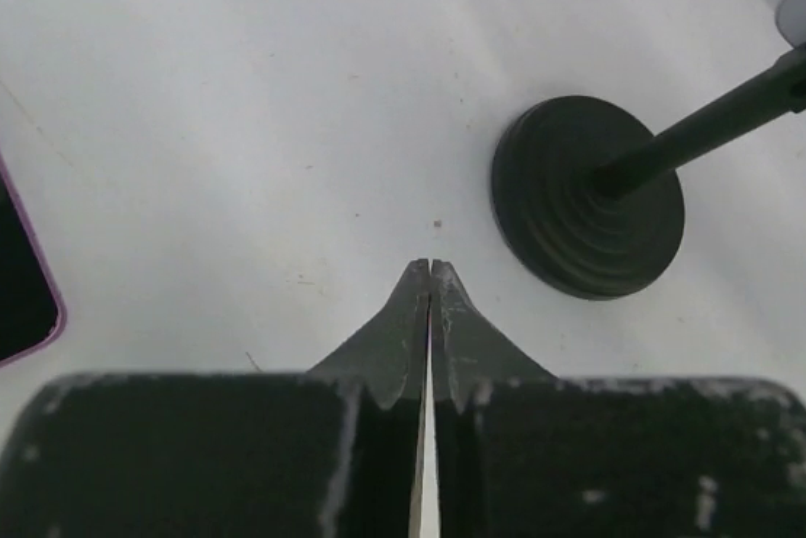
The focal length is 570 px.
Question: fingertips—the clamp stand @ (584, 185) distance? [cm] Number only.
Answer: 17.3

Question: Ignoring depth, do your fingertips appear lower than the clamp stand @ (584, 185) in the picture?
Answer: yes

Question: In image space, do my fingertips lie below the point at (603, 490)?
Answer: no

